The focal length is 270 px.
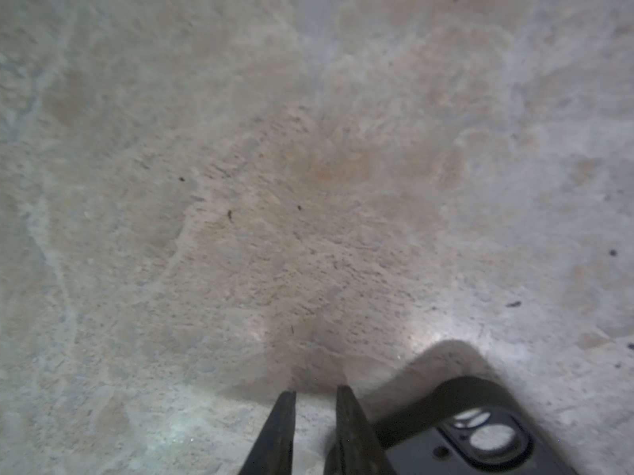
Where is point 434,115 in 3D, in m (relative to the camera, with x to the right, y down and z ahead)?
(0.030, -0.029, 0.070)

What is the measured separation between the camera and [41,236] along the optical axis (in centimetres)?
8.6

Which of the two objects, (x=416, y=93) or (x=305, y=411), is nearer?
(x=416, y=93)

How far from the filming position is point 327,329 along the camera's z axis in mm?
87

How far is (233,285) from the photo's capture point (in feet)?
0.281

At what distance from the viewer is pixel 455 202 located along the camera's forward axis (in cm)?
7.5

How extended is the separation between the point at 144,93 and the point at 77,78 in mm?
18

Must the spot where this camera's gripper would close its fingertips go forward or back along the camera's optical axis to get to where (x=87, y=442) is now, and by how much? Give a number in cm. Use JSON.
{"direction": "forward", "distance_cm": 1.7}

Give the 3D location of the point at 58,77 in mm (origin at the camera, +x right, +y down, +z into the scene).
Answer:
(-70, -41, 75)

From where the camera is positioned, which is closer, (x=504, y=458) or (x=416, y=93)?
(x=416, y=93)

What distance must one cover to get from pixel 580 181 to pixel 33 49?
0.148 m

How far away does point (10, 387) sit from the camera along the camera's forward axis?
0.104 meters

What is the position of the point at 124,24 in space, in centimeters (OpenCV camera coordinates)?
(-4.9, -5.0, 7.1)

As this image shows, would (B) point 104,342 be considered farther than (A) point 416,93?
Yes

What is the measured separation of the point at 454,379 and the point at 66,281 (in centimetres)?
13.6

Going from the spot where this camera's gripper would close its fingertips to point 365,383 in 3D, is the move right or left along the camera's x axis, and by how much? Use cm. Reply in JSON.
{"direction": "right", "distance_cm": 1.8}

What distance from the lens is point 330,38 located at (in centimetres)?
6.8

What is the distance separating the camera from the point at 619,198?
7.1cm

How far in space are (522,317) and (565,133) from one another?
0.049 m

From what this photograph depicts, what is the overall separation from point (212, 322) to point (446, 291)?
7.7 cm

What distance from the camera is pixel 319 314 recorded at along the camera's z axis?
3.38 inches

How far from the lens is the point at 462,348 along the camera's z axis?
85 millimetres

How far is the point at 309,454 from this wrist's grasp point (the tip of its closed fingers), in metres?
0.026

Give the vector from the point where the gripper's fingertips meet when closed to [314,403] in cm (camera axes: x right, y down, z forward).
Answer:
(0.0, 0.1, 0.4)
